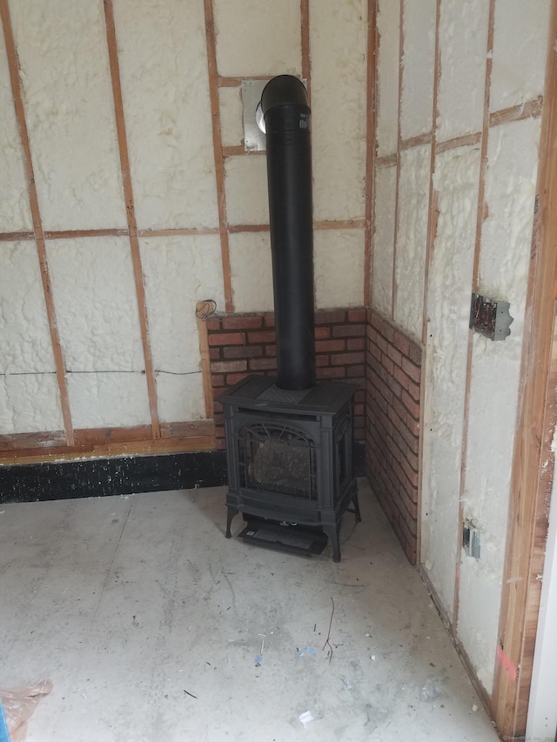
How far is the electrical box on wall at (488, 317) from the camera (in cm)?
175.9
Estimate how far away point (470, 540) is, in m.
2.01
